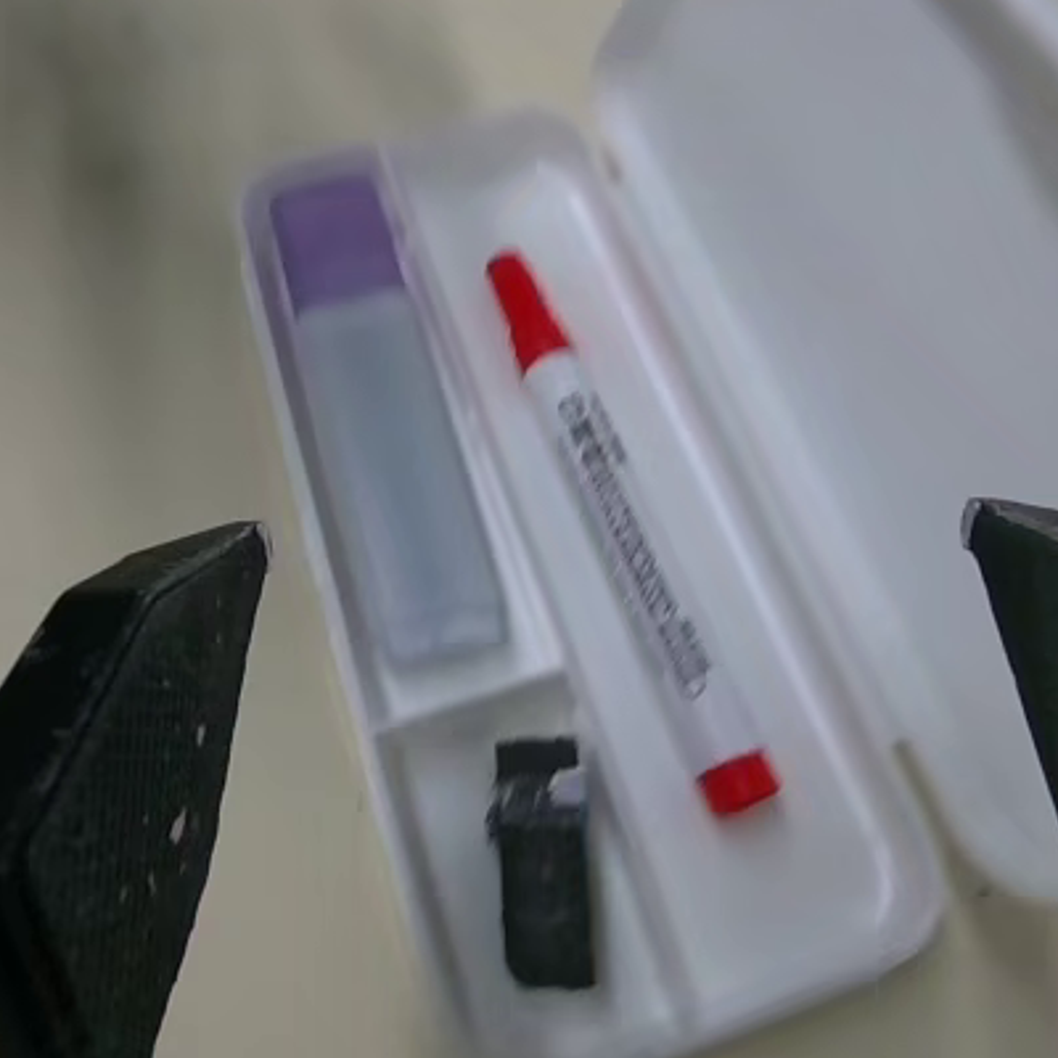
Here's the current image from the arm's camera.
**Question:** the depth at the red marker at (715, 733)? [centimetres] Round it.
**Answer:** roughly 19 cm

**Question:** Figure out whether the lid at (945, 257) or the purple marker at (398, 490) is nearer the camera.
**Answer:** the lid

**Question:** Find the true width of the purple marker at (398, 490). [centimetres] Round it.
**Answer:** roughly 3 cm

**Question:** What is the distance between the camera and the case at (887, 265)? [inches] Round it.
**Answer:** roughly 8 in

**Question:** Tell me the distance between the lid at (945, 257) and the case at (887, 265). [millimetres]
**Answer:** roughly 13 mm

